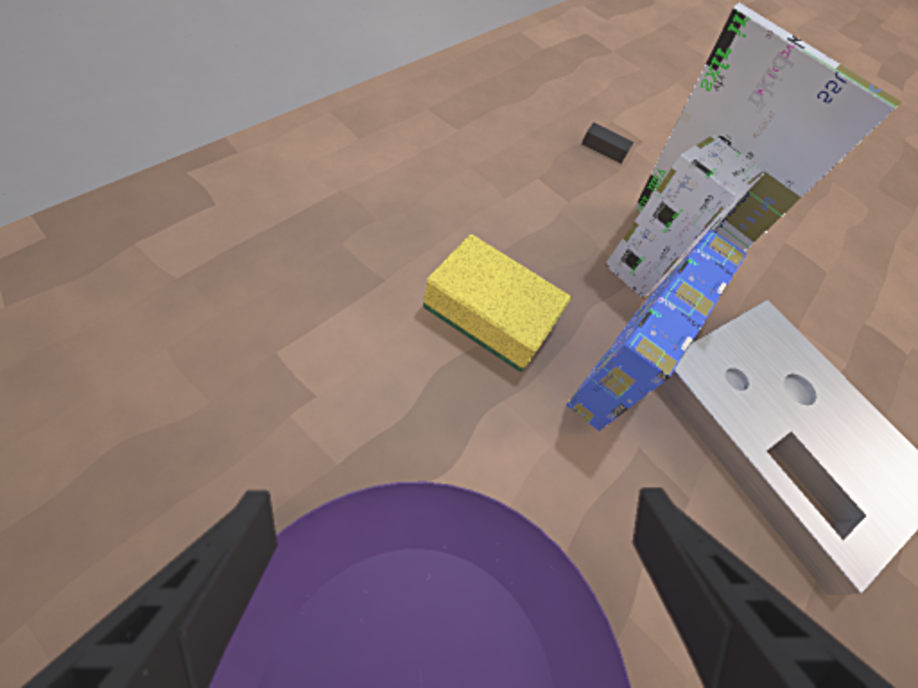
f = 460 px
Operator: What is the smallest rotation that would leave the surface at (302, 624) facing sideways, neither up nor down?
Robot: 89 deg
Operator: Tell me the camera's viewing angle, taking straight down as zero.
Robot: 31 deg
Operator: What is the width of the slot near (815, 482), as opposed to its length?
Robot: 3 cm
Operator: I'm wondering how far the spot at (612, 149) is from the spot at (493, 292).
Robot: 28 cm
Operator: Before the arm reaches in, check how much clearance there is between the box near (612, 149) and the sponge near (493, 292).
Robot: 23 cm
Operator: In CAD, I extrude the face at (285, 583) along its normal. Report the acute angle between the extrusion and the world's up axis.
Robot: 26 deg
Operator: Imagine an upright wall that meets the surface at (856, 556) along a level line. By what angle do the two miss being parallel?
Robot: 90 deg
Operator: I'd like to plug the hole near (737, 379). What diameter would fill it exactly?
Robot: 2 cm
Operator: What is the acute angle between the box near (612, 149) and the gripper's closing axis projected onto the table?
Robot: 30 deg
